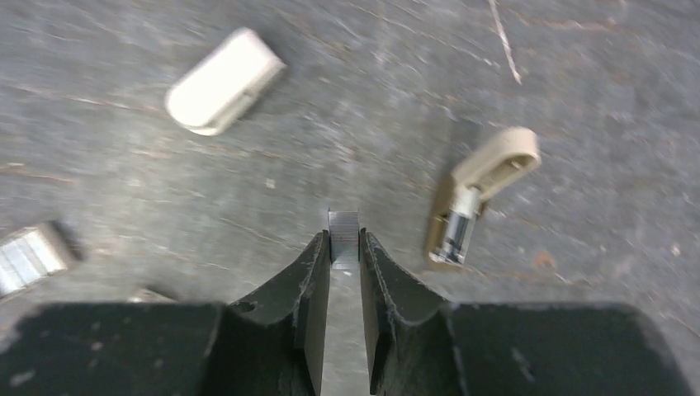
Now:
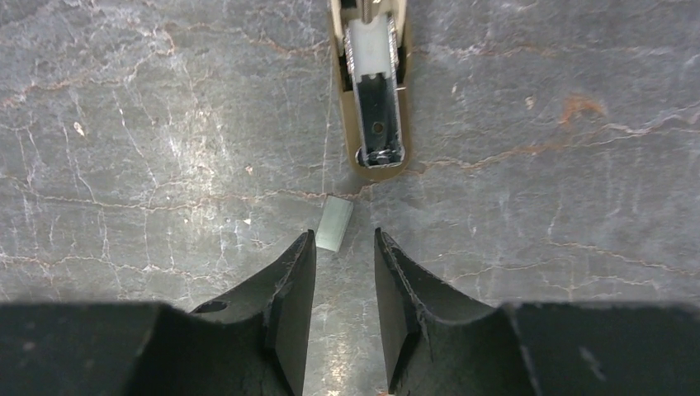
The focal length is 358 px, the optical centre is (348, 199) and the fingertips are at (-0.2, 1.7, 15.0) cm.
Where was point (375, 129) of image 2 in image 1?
[447, 241]
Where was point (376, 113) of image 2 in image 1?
[454, 234]
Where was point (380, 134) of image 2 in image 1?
[448, 245]
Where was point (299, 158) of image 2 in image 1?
[393, 243]
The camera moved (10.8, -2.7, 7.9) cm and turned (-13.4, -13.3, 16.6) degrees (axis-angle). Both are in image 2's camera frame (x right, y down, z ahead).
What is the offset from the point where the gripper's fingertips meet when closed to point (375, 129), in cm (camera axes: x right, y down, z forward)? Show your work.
Same point in image 1: (447, 241)
Lens distortion: small
Without the rotation = (447, 241) rotated by (13.4, 13.3, -16.6) degrees = (541, 111)
Parallax in x = 541 - 375 = 166 px
Pixels from centre = 541 - 348 = 193 px
Depth = (focal length * move right - pixels from centre * move ahead) / parallax = (358 * 10.8 - 193 * 7.9) / 166 = (3866.4 - 1524.7) / 166 = 2341.7 / 166 = 14.1 cm
Right of the camera = (x - centre x) * depth / focal length = (375 - 348) * 14.1 / 358 = 1.1 cm
Down from the camera = (y - centre y) * depth / focal length = (129 - 199) * 14.1 / 358 = -2.8 cm
From the fingertips = (right, down, depth) - fingertips = (1.1, -2.8, 14.1) - (-0.2, 1.7, 15.0) = (1.3, -4.5, -0.9) cm
Would closing now pinch that exact spot? no
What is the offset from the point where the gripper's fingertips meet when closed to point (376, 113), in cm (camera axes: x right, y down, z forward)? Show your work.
Same point in image 1: (454, 234)
Lens distortion: small
Without the rotation = (454, 234) rotated by (13.4, 13.3, -16.6) degrees = (548, 101)
Parallax in x = 548 - 376 = 172 px
Pixels from centre = 548 - 348 = 200 px
Depth = (focal length * move right - pixels from centre * move ahead) / parallax = (358 * 10.8 - 200 * 7.9) / 172 = (3866.4 - 1580) / 172 = 2286.4 / 172 = 13.3 cm
Right of the camera = (x - centre x) * depth / focal length = (376 - 348) * 13.3 / 358 = 1.0 cm
Down from the camera = (y - centre y) * depth / focal length = (113 - 199) * 13.3 / 358 = -3.2 cm
From the fingertips = (right, down, depth) - fingertips = (1.0, -3.2, 13.3) - (-0.2, 1.7, 15.0) = (1.2, -4.9, -1.7) cm
Would closing now pinch that exact spot? no
